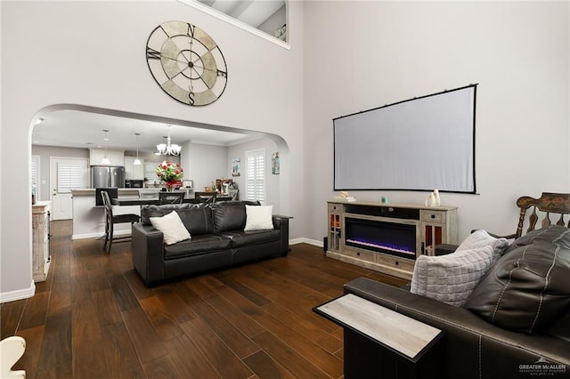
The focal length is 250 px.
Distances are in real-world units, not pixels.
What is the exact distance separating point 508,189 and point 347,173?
81.9 inches

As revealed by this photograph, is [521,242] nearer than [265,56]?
Yes

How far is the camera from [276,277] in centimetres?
321

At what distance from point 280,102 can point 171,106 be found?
1985 mm

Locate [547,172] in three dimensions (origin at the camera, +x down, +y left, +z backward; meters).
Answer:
(-0.17, -2.62, -2.52)

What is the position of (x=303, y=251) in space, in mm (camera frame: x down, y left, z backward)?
(1094, -323, -4449)

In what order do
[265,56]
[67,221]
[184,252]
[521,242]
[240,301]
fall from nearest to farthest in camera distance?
[521,242]
[240,301]
[184,252]
[265,56]
[67,221]

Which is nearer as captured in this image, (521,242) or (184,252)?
(521,242)

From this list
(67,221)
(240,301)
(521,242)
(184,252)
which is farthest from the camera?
(67,221)

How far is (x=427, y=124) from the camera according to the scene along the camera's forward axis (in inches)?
130

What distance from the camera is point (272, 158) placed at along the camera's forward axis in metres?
7.25

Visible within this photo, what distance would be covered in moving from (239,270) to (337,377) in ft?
7.03

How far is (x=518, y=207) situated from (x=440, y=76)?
180 cm

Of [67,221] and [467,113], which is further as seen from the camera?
[67,221]

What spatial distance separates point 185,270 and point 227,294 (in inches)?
28.5

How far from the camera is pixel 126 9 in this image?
320 centimetres

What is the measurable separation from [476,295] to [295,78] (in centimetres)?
480

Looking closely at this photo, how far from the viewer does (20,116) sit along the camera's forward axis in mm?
2600

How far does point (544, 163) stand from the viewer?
2527mm

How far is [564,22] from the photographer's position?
2.41 metres

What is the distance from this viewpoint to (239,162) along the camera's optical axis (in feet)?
28.2

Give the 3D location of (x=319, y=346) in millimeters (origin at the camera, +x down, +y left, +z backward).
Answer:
(1136, -248, -1819)

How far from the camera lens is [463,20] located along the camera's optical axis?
300 cm
